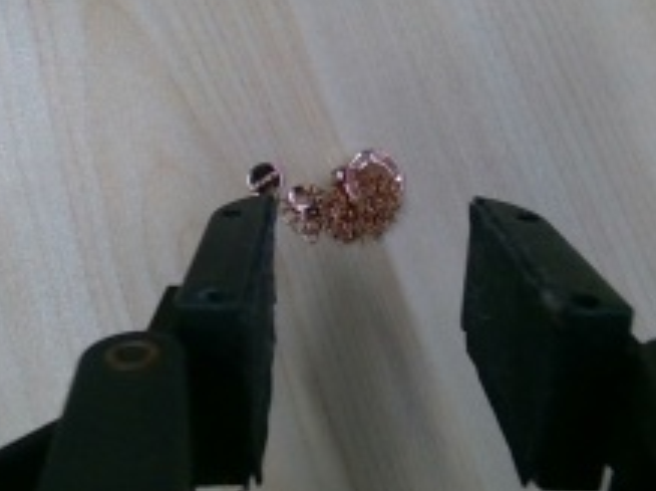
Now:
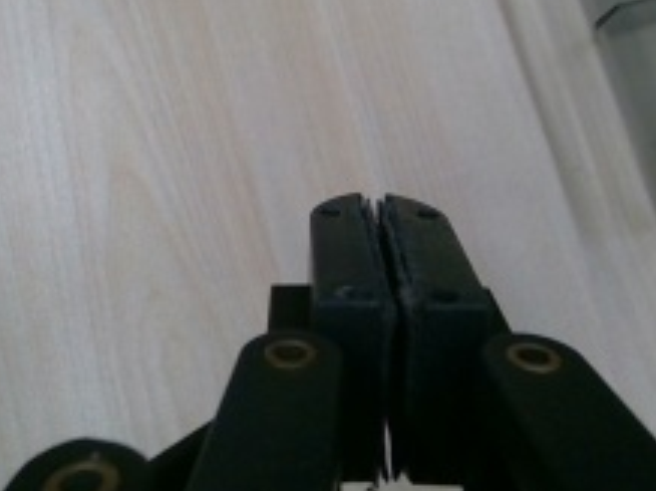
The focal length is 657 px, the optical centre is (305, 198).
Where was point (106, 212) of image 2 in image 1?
[84, 58]
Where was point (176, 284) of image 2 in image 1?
[189, 151]
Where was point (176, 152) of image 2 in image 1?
out of view
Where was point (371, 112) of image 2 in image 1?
out of view
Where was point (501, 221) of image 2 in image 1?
[628, 37]
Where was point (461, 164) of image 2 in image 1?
out of view
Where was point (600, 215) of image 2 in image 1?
out of view
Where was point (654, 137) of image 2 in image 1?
out of view
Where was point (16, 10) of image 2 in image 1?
out of view
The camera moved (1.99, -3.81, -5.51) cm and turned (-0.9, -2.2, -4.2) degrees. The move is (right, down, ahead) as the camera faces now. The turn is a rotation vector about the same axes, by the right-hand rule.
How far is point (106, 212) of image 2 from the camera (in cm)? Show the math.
In image 1: (84, 58)
Lens distortion: small
Corrected for the turn = (84, 58) rotated by (0.9, 2.2, 4.2) degrees = (122, 34)
Shift in y = 34 - 212 = -178 px
Pixels from centre = 34 - 198 = -164 px
Depth = (focal length * move down - pixels from centre * move ahead) / shift = (657 * (-3.81) - (-164) * (-5.51)) / (-178) = (-2503.17 - 903.64) / (-178) = -3406.81 / (-178) = 19.1 cm
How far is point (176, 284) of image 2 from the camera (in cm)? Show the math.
In image 1: (189, 151)
Lens distortion: small
Corrected for the turn = (189, 151) rotated by (0.9, 2.2, 4.2) degrees = (219, 134)
Shift in y = 134 - 284 = -150 px
Pixels from centre = 134 - 198 = -64 px
Depth = (focal length * move down - pixels from centre * move ahead) / shift = (657 * (-3.81) - (-64) * (-5.51)) / (-150) = (-2503.17 - 352.64) / (-150) = -2855.81 / (-150) = 19.0 cm
